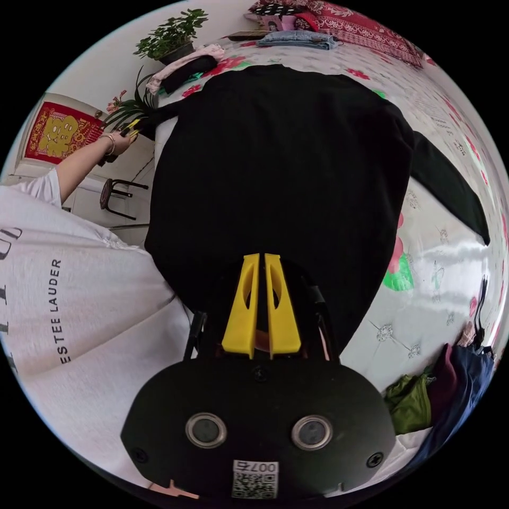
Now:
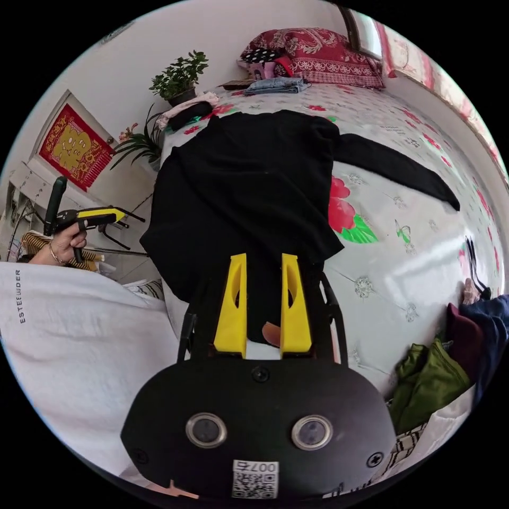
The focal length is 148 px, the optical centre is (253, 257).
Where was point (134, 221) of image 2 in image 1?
[137, 189]
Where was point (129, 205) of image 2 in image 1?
[129, 174]
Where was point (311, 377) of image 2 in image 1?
on the gripper
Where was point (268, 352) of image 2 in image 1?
hidden
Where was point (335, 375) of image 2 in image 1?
on the gripper
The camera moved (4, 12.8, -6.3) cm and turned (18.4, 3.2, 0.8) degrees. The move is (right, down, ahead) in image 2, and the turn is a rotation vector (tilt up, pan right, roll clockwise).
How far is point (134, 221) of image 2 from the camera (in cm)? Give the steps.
Match in image 1: (137, 189)
Lens distortion: too large to triangulate
Estimated depth: about 165.9 cm
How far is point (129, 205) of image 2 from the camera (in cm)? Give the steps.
Match in image 1: (129, 174)
Lens distortion: too large to triangulate
Estimated depth: about 159.3 cm
